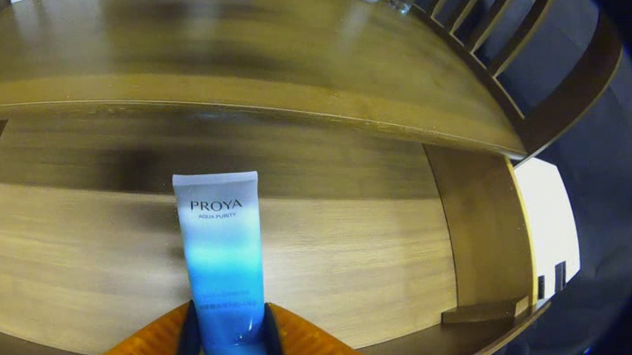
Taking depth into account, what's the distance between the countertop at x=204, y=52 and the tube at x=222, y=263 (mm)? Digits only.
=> 130
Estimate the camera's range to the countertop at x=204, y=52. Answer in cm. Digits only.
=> 14.2
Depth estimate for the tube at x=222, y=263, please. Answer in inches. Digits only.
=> 4.3
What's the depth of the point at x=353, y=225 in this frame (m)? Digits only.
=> 0.249
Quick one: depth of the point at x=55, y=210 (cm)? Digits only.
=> 15.2
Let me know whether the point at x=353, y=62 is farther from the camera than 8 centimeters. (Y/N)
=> Y
